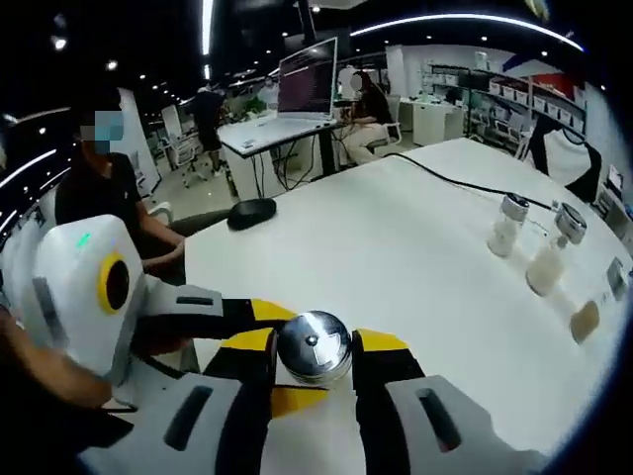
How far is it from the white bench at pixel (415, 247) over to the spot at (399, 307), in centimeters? 10.3 cm
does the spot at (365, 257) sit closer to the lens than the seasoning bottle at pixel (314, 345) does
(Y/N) N
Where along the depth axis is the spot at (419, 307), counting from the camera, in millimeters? 202 mm
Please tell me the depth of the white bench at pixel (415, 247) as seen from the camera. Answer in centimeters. 27.2 cm
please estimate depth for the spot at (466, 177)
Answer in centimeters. 41.9 cm
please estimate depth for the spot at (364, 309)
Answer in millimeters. 216 mm
